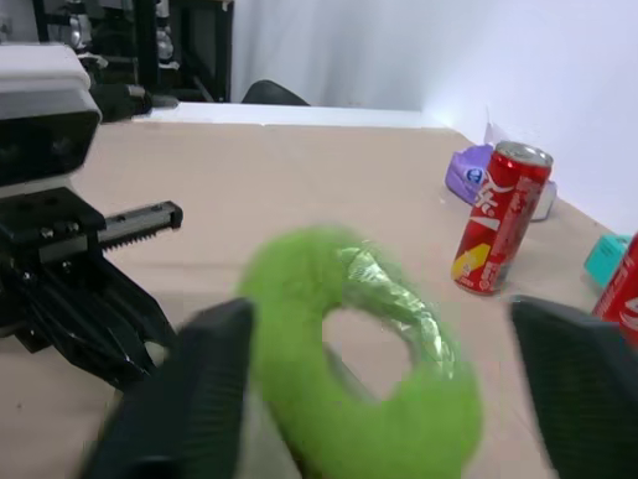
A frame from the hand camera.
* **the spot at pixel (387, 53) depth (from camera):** 1097 millimetres
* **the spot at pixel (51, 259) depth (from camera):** 192 millimetres
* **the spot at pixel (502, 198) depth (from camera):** 429 millimetres
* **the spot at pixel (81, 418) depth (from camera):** 298 millimetres
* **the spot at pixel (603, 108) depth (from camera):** 626 millimetres
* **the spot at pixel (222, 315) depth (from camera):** 91 millimetres
